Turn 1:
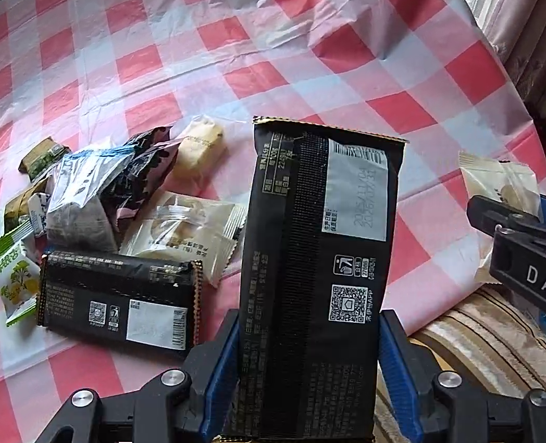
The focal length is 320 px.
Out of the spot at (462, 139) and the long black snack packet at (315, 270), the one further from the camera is the spot at (462, 139).
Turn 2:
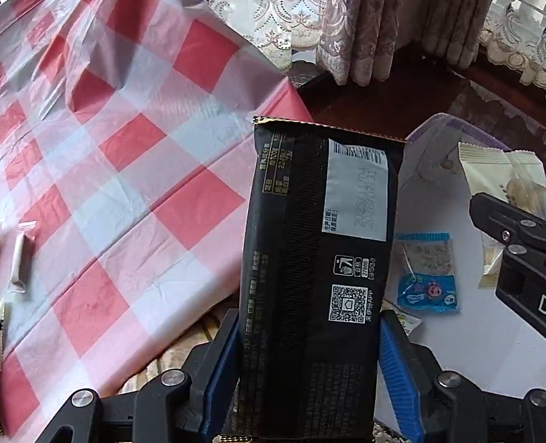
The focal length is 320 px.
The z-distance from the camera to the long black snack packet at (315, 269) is 10.6 centimeters.
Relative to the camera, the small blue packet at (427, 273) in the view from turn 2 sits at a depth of 32.3 centimeters.
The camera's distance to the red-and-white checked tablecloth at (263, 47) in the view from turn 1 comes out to 35.1 centimeters.
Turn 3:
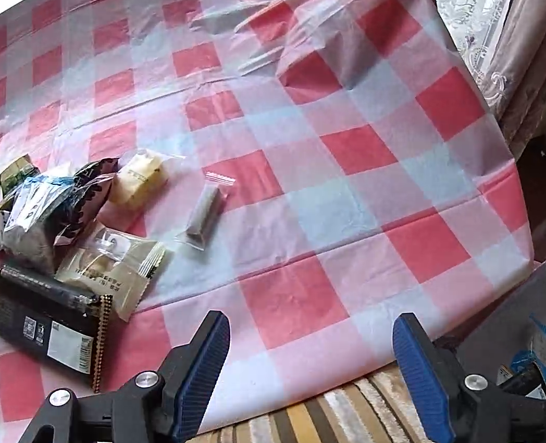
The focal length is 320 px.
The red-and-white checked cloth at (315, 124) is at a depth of 30.6 centimeters.
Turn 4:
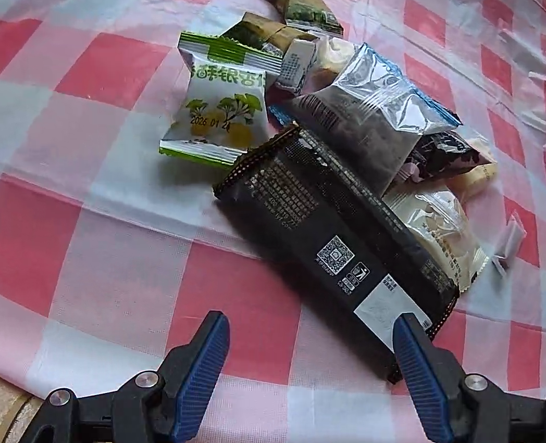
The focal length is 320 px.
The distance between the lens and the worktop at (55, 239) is 12.4 centimeters.
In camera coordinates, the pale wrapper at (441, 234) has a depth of 16.2 centimeters.
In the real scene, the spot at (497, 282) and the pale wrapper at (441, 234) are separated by 8.4 centimeters, point to point.
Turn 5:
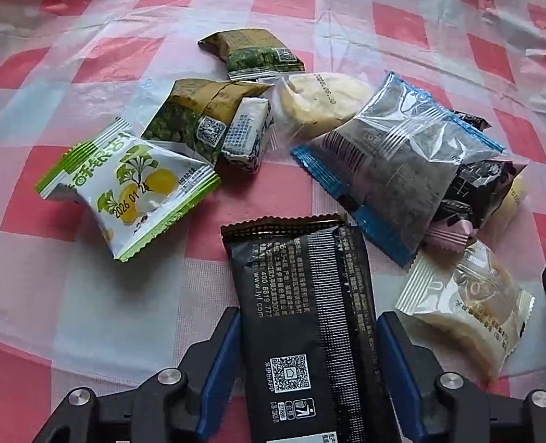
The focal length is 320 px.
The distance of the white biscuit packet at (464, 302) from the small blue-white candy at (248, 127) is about 12.7 centimeters.
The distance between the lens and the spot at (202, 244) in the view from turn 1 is 20.2 centimeters.
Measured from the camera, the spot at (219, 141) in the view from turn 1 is 25.2 centimeters away.
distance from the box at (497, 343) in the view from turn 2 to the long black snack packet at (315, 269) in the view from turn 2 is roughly 32.4 centimeters
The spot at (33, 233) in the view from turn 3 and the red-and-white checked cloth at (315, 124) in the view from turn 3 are 27.0 centimeters apart.
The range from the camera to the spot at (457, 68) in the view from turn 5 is 23.9 centimeters.
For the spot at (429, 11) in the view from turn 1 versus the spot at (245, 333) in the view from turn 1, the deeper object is the spot at (429, 11) in the view from turn 1.
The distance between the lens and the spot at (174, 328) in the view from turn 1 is 17.2 centimeters.
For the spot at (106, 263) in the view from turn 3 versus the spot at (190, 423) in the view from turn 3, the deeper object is the spot at (106, 263) in the view from turn 3.
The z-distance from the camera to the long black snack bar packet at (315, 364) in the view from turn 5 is 9.9 centimeters.
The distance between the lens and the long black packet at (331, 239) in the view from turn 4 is 14.3 centimeters.
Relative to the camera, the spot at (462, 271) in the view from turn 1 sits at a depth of 19.6 centimeters.
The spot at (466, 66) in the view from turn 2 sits 125.8 centimeters from the camera.
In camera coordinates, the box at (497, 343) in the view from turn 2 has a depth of 28.4 centimeters.
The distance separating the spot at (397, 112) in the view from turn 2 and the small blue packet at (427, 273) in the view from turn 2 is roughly 111.8 centimeters.
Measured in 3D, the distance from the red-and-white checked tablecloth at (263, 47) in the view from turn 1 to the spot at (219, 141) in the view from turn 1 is 18.0 centimeters.
